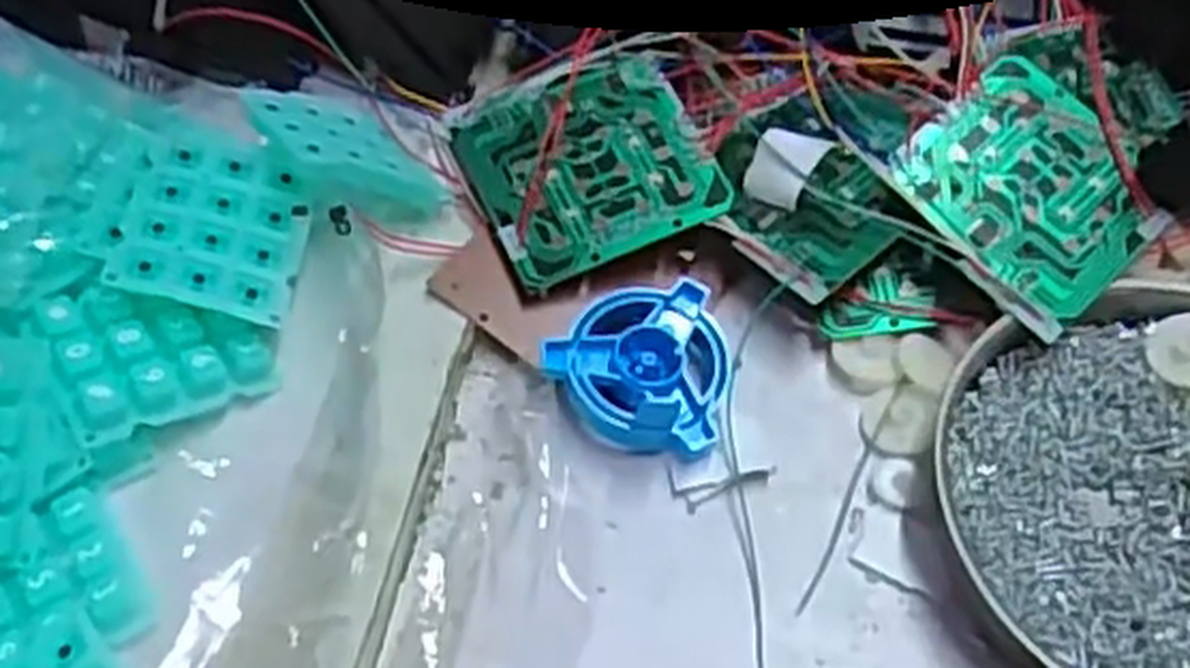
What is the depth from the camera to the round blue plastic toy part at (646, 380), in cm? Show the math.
Edges: (539, 368), (729, 368)
Physical span across the view: about 5.6 cm
Span in the image = 729 - 539 = 190 px
Focal length: about 1240 px
Distance = focal length * physical span / span in the image = 1240 * 5.6 / 190 = 36.5 cm
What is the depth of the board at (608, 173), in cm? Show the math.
Edges: (481, 211), (689, 119)
Physical span across the view: about 7.3 cm
Span in the image = sqrt((689 - 481)^2 + (211 - 119)^2) = 227 px
Distance = focal length * physical span / span in the image = 1240 * 7.3 / 227 = 39.9 cm
